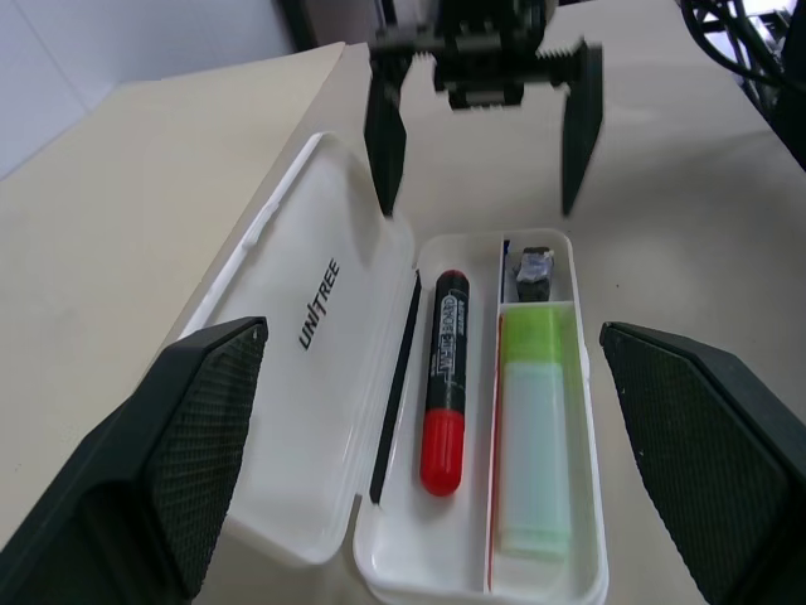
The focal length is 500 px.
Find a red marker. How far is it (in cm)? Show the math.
Location: (443, 422)
Edge pixels: (428, 382), (463, 384)
Span in the image = sqrt((463 - 428)^2 + (384 - 382)^2) = 35 px
Actual span ≈ 1.5 cm
Distance = focal length * actual span / span in the image = 500 * 1.5 / 35 = 21.4 cm
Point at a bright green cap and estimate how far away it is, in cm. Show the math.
Location: (530, 330)
Edge pixels: (503, 335), (559, 335)
Span in the image = 559 - 503 = 56 px
Actual span ≈ 2.7 cm
Distance = focal length * actual span / span in the image = 500 * 2.7 / 56 = 24.1 cm
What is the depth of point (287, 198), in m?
0.18
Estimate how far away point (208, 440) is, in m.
0.07
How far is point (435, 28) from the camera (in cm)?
20.8
